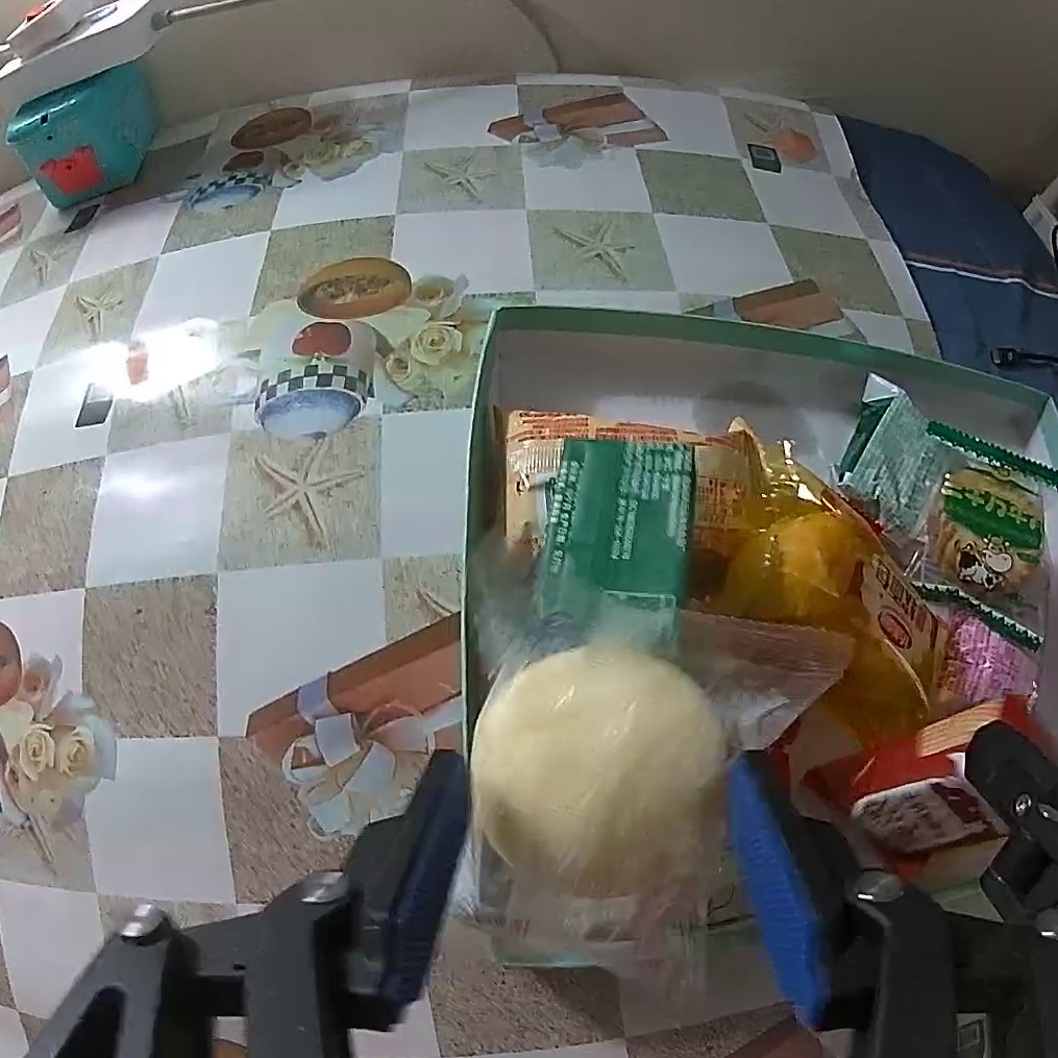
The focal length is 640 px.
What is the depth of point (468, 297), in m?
0.264
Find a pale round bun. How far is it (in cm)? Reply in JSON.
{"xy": [599, 748], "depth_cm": 11.5}
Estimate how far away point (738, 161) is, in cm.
31.8
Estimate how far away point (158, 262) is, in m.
0.247
